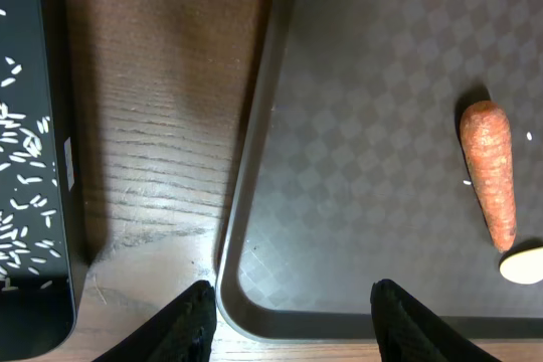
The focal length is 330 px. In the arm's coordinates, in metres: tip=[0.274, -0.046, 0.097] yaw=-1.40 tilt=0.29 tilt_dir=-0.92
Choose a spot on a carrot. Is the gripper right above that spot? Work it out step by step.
Carrot: pixel (486, 139)
Spot straight below the gripper: (244, 184)
Offset right in the picture ≈ 0.140 m
Offset up in the picture ≈ 0.026 m
Picture right, in the arm's axes = (cos(yaw), sin(yaw)) = (cos(-1.40), sin(-1.40)) = (0.170, -0.985)
Picture up, in the arm's axes = (-sin(yaw), cos(yaw)) = (0.985, 0.170)
Move = offset right * picture right + offset up * picture up = 0.140 * (0.170, -0.985) + 0.026 * (0.985, 0.170) = (0.049, -0.133) m
New position = tip + move = (0.274, -0.046) + (0.049, -0.133) = (0.323, -0.179) m
Distance to move = sqrt(0.049^2 + (-0.133)^2) = 0.142 m
Lined up (within 0.02 m)? 0.142 >= 0.02, so no
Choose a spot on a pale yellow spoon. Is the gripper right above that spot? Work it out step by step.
Pale yellow spoon: pixel (526, 267)
Spot straight below the gripper: (244, 184)
Offset right in the picture ≈ 0.227 m
Offset up in the picture ≈ -0.089 m
Picture right, in the arm's axes = (cos(yaw), sin(yaw)) = (cos(-1.40), sin(-1.40)) = (0.170, -0.985)
Picture up, in the arm's axes = (-sin(yaw), cos(yaw)) = (0.985, 0.170)
Move = offset right * picture right + offset up * picture up = 0.227 * (0.170, -0.985) + (-0.089) * (0.985, 0.170) = (-0.049, -0.239) m
New position = tip + move = (0.274, -0.046) + (-0.049, -0.239) = (0.225, -0.285) m
Distance to move = sqrt((-0.049)^2 + (-0.239)^2) = 0.244 m
Lined up (within 0.02 m)? 0.244 >= 0.02, so no
